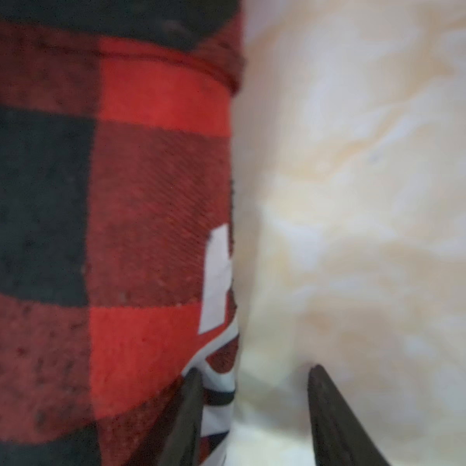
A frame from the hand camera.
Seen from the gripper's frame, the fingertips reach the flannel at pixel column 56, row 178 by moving 4.4 cm to the left, 7.1 cm up and 0.2 cm back.
